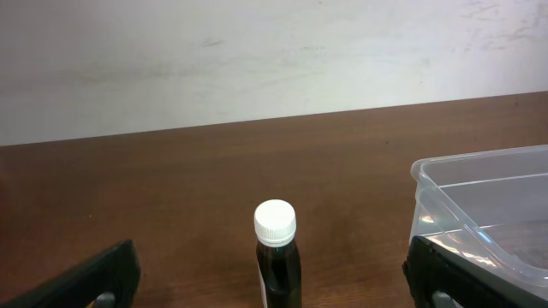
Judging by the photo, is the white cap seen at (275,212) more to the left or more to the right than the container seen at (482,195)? Left.
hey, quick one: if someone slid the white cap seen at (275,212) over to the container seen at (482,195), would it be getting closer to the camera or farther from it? Farther.
